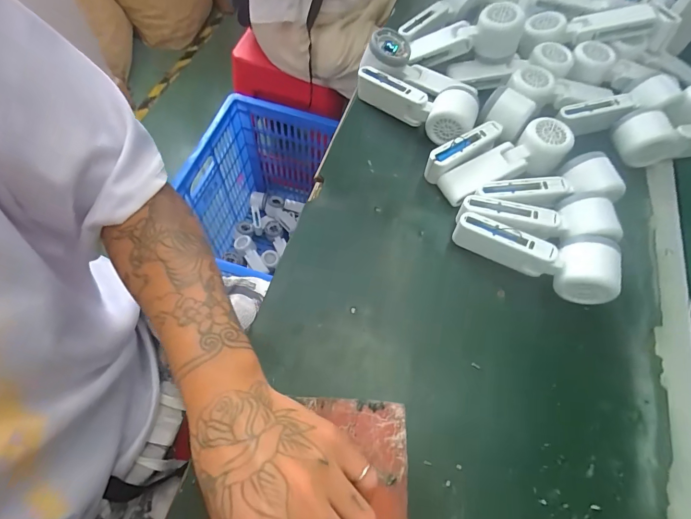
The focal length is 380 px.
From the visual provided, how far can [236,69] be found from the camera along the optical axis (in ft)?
3.28

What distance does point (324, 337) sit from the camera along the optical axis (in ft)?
1.24

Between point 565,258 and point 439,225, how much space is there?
0.14 metres

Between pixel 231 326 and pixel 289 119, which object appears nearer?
pixel 231 326

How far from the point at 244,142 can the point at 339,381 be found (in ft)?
2.98

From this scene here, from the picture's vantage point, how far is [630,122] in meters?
0.48

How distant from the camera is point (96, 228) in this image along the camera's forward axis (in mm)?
321

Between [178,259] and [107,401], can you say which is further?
[107,401]

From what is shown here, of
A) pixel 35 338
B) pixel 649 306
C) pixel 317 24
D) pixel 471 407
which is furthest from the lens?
pixel 317 24

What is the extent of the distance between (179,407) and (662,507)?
504 mm

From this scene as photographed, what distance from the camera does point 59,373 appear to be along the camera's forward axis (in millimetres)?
295

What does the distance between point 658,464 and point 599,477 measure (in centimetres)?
5.4

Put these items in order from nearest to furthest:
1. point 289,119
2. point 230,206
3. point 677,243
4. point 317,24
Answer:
point 677,243 < point 317,24 < point 289,119 < point 230,206

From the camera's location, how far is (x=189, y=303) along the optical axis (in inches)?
11.30

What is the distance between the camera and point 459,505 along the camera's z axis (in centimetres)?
31.6

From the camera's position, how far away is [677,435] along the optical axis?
345 millimetres

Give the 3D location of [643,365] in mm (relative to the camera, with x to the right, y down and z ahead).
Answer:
(295, 106, 373)

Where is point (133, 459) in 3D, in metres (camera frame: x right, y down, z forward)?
(-0.246, 0.231, 0.428)

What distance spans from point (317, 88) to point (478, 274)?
71.2 cm

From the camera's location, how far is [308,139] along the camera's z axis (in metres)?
1.02

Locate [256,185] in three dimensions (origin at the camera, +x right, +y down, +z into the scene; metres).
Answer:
(-0.304, -0.250, 1.274)

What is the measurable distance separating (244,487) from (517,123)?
48.0 centimetres

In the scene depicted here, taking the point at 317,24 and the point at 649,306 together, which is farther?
the point at 317,24
